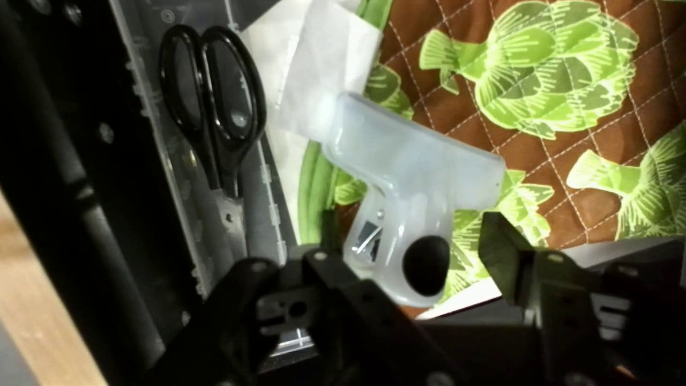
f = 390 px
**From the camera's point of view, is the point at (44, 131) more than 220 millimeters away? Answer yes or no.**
No.

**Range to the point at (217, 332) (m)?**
0.088 meters.

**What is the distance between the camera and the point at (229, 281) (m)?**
0.108 meters.

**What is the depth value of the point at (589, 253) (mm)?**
252 millimeters.

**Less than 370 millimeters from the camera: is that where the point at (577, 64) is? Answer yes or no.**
Yes.

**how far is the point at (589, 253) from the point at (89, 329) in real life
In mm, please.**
272 millimeters.

